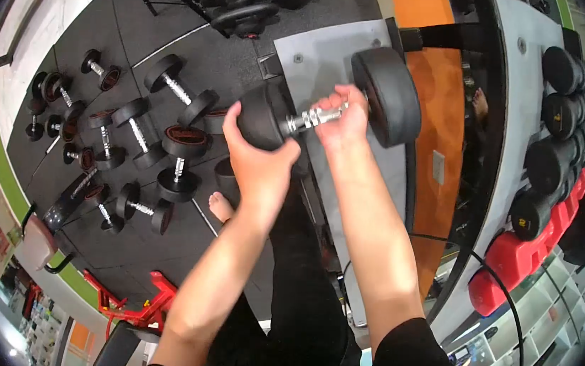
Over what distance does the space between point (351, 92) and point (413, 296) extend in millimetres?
312

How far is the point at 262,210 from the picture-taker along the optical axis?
26.4cm

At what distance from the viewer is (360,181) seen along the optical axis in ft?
0.922

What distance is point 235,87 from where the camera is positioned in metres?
0.720

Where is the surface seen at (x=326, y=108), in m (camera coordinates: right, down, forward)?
(0.056, -0.122, 0.341)

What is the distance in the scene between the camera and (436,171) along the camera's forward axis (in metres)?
0.675

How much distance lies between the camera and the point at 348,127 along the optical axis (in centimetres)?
30.3

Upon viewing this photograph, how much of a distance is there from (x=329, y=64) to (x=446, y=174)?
1.832ft

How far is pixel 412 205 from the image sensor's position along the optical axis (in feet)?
1.820

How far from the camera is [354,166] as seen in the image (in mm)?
291

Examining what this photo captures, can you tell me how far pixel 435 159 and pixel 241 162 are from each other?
69.3cm

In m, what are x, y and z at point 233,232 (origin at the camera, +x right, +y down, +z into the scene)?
(-0.071, 0.060, 0.252)

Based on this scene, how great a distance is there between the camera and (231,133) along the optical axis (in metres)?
0.287

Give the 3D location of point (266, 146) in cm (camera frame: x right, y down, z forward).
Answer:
(-3.6, -5.0, 29.7)

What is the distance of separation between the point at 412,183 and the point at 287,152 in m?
0.393

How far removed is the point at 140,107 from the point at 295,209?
2.501ft

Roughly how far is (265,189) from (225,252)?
0.092 m

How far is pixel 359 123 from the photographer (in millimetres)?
299
